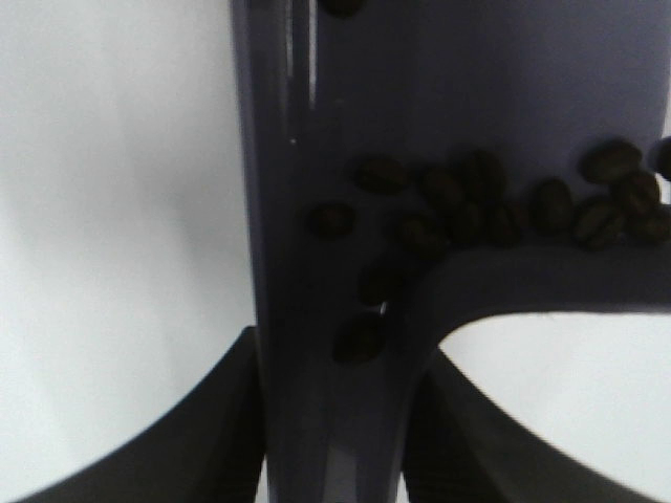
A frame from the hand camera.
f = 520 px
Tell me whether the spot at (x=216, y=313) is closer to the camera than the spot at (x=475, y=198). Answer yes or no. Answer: no
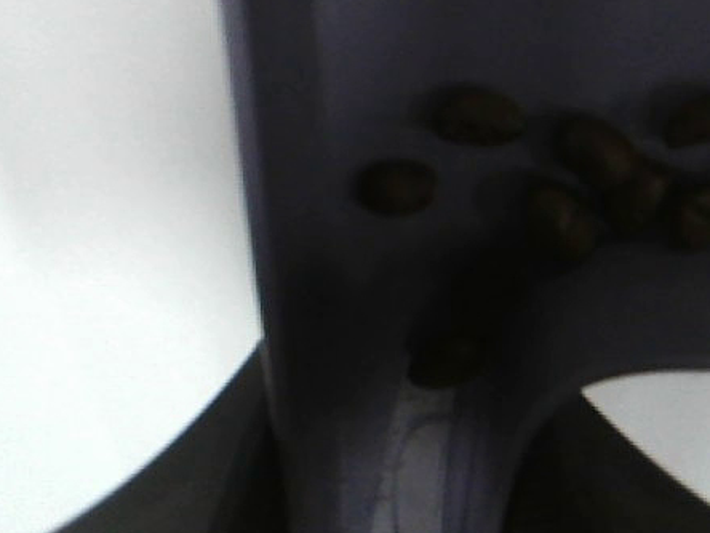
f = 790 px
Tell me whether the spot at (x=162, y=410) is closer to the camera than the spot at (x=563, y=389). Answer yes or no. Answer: no
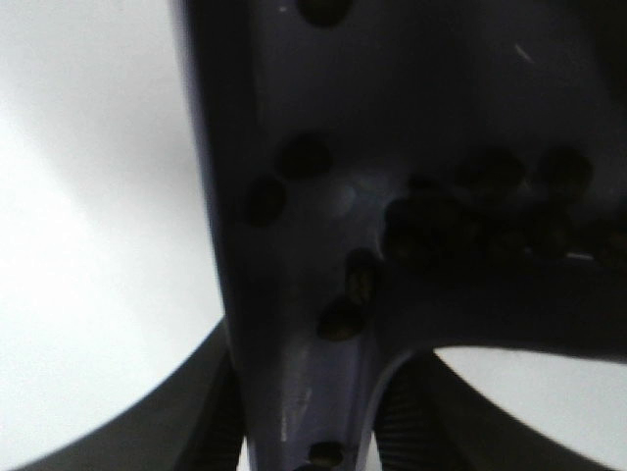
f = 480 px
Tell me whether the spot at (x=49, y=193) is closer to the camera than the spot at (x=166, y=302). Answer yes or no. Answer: yes
